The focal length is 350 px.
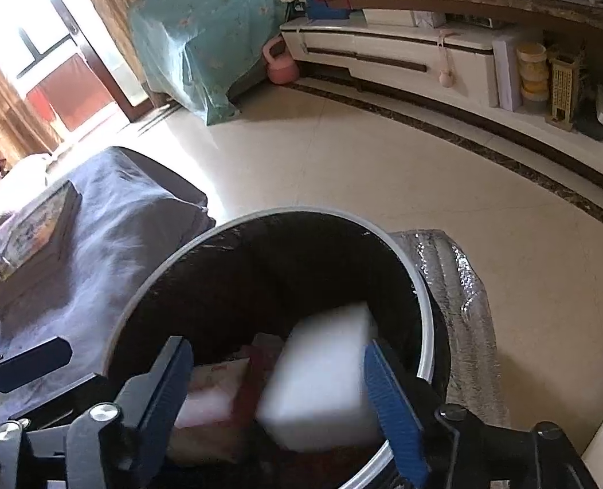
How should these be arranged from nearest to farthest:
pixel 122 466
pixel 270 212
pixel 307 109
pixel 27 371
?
pixel 122 466 < pixel 27 371 < pixel 270 212 < pixel 307 109

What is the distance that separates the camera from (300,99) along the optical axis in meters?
1.678

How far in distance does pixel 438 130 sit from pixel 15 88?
13.022 feet

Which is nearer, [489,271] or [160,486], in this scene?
[160,486]

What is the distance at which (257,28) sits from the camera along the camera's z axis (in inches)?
65.17

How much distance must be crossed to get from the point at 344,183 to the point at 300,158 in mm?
270

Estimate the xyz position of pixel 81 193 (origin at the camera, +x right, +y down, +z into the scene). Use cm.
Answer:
(-36.3, -8.8, 50.4)

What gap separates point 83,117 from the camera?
3187 mm

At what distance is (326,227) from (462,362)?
1.116 ft

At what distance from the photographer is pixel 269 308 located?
11.50 inches

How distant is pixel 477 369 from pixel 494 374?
30 mm

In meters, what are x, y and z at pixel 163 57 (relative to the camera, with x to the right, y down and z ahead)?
(-0.849, -1.190, 1.887)

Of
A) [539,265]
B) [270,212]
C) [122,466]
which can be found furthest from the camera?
[539,265]

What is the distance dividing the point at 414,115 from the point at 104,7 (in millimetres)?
2301

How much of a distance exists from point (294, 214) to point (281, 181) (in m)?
1.043

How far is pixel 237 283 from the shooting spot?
0.273 metres

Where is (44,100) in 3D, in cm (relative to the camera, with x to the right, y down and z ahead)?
(-274.9, -160.2, 286.0)

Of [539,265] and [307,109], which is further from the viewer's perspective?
[307,109]

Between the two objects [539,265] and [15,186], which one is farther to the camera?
[15,186]

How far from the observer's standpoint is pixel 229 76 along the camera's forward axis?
173.9 centimetres

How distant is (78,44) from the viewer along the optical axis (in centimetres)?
205.8

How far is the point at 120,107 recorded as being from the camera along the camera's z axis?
2.497m

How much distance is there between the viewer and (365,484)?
4.73 inches
